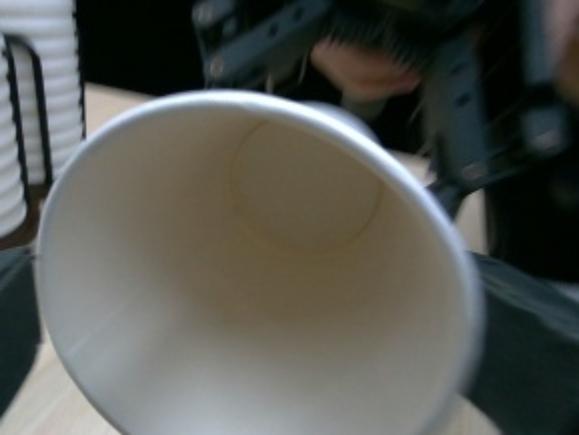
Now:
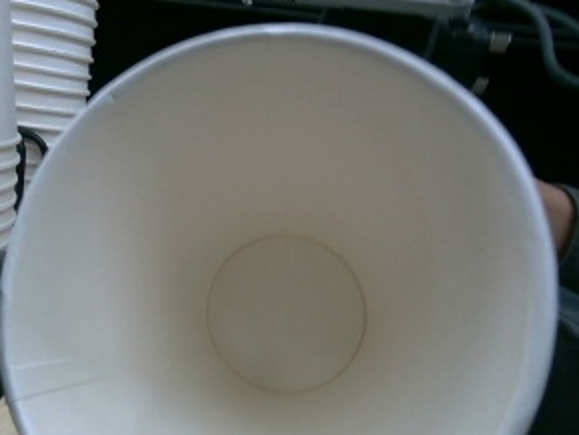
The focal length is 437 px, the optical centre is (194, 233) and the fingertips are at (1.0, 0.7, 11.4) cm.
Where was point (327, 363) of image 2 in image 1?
[343, 227]
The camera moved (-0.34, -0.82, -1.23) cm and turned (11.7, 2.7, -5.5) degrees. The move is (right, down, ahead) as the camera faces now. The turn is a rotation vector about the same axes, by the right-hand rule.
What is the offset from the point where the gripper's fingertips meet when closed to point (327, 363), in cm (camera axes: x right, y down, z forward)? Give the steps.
Match in image 1: (343, 227)
Lens distortion: too large to triangulate
Depth by eye ≈ 10.7 cm
Right of the camera = (x - centre x) · depth / focal length = (327 - 194) · 10.7 / 437 = 3.3 cm
Down from the camera = (y - centre y) · depth / focal length = (363 - 233) · 10.7 / 437 = 3.2 cm
From the fingertips = (right, down, depth) - fingertips = (3.3, 3.2, 10.7) - (1.0, 0.7, 11.4) = (2.3, 2.5, -0.7) cm
Would closing now pinch that exact spot? no
